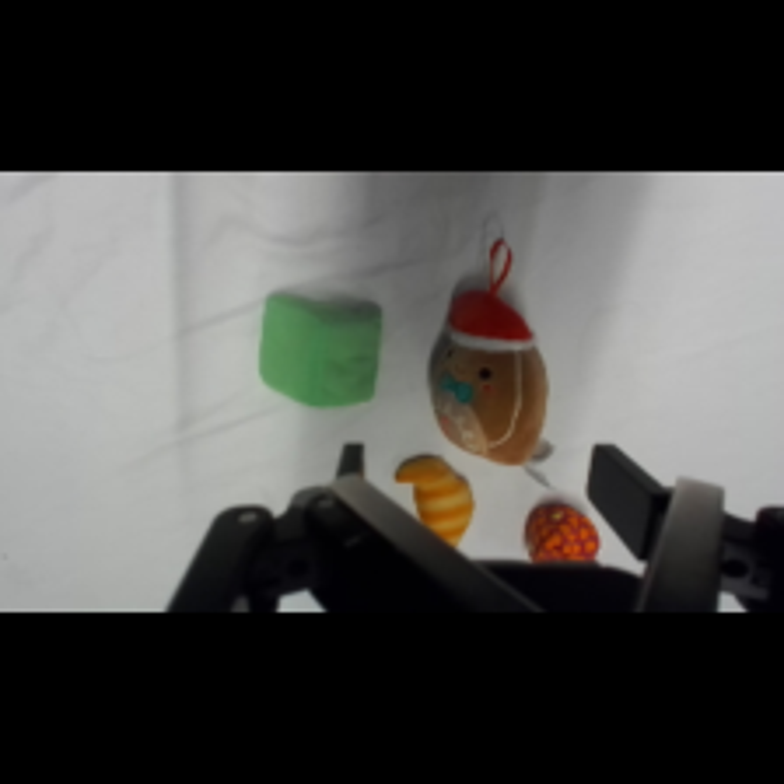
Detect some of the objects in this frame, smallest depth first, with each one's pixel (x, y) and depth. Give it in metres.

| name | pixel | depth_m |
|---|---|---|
| brown gingerbread plush toy | [488, 383] | 0.317 |
| green cube | [313, 351] | 0.345 |
| orange striped toy | [446, 505] | 0.415 |
| orange striped toy | [554, 533] | 0.420 |

